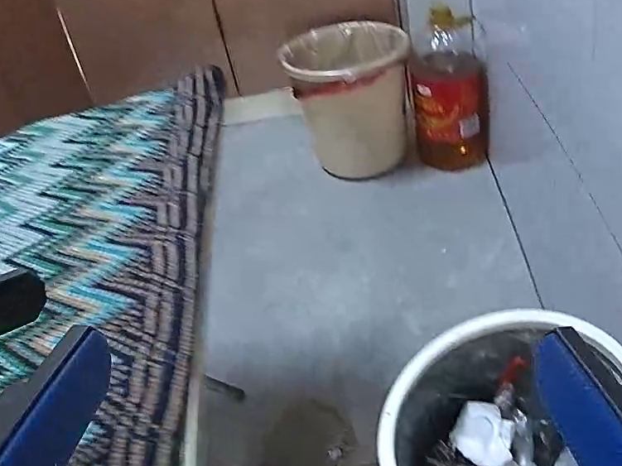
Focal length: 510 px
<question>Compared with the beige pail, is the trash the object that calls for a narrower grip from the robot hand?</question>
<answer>Yes</answer>
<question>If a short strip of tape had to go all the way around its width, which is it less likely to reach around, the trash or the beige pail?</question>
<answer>The beige pail</answer>
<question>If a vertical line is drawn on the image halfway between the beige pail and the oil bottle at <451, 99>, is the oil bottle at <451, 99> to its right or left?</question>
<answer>Right</answer>
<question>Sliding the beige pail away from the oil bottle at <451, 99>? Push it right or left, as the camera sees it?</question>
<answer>Left</answer>
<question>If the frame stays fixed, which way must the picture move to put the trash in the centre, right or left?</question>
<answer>Left</answer>
